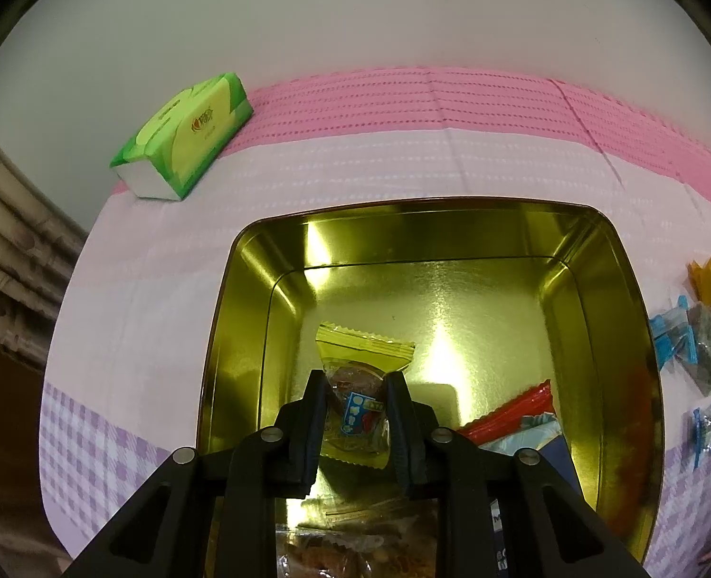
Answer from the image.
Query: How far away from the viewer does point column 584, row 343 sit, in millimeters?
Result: 118 millimeters.
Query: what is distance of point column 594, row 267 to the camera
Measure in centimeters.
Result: 10.9 centimeters.
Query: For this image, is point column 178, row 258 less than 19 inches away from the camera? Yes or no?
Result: Yes.
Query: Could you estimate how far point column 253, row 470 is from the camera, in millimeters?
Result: 61 millimeters.
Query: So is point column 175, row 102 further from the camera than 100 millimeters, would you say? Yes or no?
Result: Yes.
